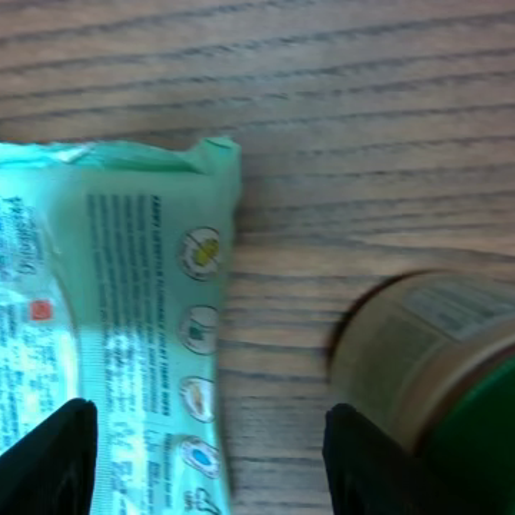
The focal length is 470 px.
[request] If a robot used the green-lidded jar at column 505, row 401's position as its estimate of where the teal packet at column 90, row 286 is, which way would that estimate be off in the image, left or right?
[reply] right
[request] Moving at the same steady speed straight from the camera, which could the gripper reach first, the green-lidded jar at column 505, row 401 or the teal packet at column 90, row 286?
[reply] the green-lidded jar
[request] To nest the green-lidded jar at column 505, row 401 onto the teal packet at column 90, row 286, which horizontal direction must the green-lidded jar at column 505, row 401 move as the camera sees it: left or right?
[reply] left
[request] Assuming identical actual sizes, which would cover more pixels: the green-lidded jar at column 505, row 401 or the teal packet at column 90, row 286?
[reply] the green-lidded jar
